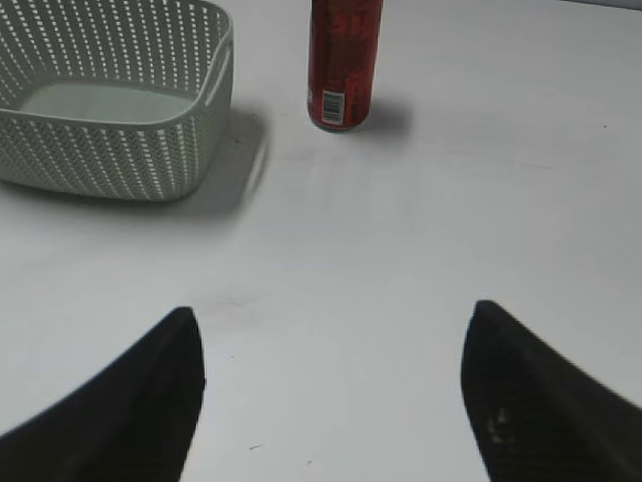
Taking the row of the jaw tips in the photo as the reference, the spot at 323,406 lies below it.
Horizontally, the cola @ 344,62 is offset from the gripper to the right.
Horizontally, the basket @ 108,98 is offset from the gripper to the left.
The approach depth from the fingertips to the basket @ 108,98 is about 15.3 inches.
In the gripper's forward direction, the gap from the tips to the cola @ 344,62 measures 13.0 inches.
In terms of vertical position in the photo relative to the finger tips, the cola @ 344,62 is further up.
